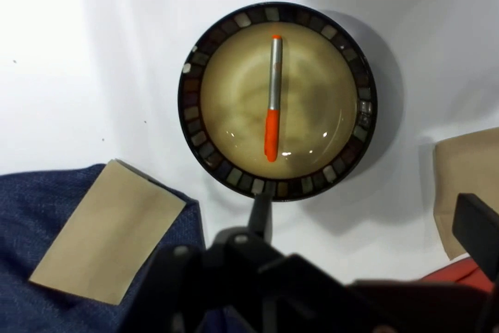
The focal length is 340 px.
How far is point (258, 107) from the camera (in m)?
0.39
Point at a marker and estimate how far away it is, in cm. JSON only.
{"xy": [271, 121], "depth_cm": 38.3}
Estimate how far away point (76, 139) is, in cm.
40.3
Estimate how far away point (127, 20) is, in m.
0.35
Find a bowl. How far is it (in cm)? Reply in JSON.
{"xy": [329, 102], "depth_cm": 38.1}
